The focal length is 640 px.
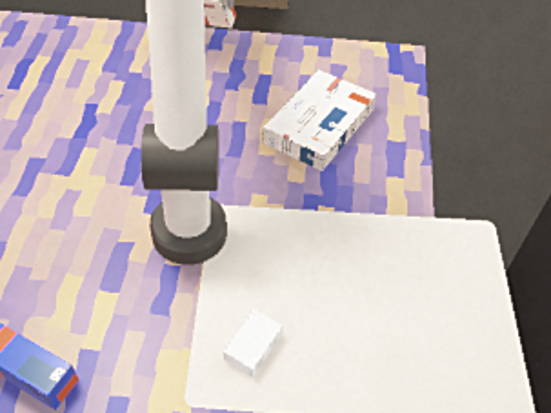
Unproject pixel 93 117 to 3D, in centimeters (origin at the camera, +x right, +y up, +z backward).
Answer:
(-29.6, 14.6, -103.0)

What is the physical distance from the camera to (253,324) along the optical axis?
0.773m

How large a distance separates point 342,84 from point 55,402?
0.650m

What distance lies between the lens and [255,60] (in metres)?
1.140

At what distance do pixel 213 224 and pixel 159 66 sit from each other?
24.7 centimetres

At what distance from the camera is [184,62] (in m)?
0.679

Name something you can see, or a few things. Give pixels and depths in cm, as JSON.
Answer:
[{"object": "block", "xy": [253, 342], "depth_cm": 75.7}]

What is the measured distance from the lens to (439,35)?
2.676 metres

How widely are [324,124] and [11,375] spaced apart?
0.566 metres

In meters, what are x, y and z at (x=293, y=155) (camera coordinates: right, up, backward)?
(0.027, 0.078, -0.985)

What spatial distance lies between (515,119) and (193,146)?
75.03 inches

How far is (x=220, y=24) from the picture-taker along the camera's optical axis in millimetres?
1112

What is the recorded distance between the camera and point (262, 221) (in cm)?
90.6

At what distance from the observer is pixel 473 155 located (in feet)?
7.337

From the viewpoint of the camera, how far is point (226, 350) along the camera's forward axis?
74.9 centimetres
